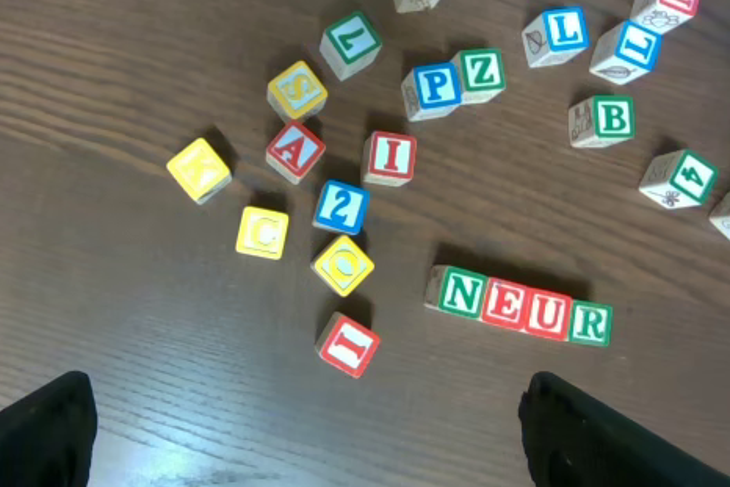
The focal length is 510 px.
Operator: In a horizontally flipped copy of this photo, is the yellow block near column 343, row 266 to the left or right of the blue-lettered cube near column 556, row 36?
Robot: right
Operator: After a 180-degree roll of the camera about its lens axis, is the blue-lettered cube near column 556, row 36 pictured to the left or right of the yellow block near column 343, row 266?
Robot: left
